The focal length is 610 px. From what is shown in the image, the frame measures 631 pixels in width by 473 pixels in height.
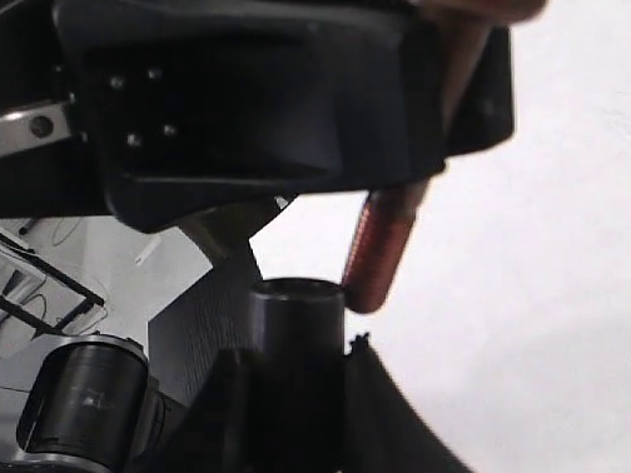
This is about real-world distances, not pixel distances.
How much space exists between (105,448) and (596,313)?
0.305m

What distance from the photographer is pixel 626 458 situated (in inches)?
12.79

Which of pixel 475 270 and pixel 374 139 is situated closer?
pixel 374 139

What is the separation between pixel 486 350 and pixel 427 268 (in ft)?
0.306

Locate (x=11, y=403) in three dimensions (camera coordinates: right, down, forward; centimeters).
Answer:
(-18.5, 10.2, 37.6)

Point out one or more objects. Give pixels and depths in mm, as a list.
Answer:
- sleeve [296, 308]: 103 mm

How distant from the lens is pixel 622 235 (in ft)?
1.308

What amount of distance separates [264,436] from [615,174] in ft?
1.294

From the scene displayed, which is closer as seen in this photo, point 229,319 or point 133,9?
point 133,9

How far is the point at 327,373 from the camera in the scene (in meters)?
0.105

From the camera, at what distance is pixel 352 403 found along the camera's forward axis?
0.097m

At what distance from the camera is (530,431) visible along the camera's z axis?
1.194 ft

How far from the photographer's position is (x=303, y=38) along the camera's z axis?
8.3 cm

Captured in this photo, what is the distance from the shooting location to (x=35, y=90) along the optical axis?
4.51 inches

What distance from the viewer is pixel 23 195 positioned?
0.131 metres

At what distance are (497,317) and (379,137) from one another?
0.365 metres

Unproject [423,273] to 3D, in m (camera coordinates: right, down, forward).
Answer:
(0.085, 0.029, 0.488)

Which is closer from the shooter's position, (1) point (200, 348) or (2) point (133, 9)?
(2) point (133, 9)
